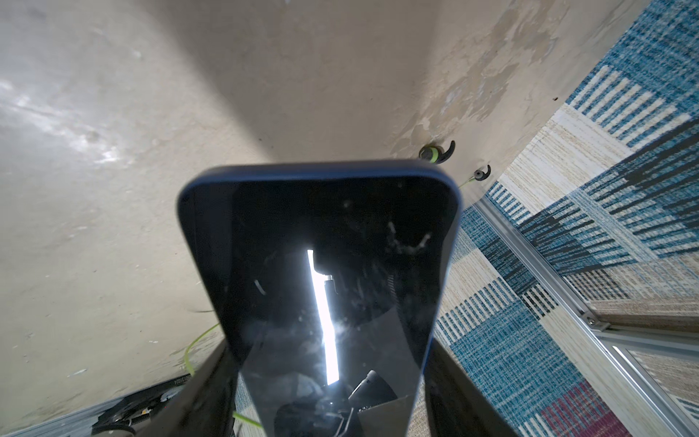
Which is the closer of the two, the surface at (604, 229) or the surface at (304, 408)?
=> surface at (304, 408)
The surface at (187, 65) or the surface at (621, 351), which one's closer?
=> surface at (187, 65)
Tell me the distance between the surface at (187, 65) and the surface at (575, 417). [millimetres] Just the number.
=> 849
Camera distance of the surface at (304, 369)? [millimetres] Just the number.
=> 96
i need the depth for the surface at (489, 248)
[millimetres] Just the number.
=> 659
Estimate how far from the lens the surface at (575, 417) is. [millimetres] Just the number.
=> 524
